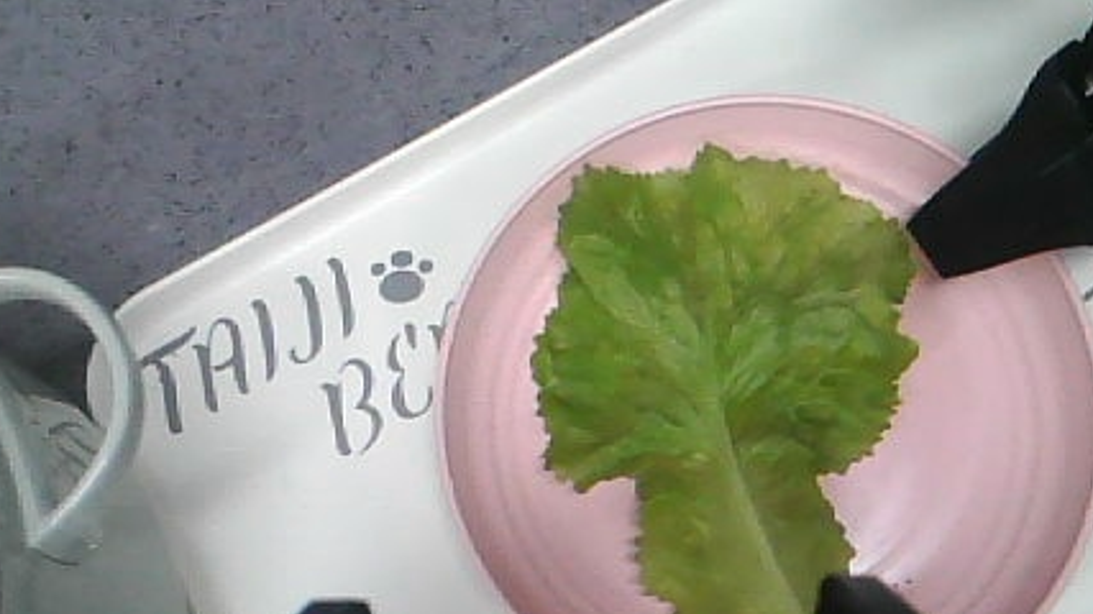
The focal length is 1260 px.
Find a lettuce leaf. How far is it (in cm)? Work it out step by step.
Location: (725, 354)
Edge pixels: (537, 349), (867, 452)
Size in pixels = sqrt((867 - 537)^2 + (452 - 349)^2) = 346 px
Real size: about 10.9 cm
Distance from the camera = focal length * real size / size in pixels = 1260 * 10.9 / 346 = 39.7 cm
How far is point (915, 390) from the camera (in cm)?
40.2
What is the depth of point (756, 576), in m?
0.354
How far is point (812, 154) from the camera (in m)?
0.424
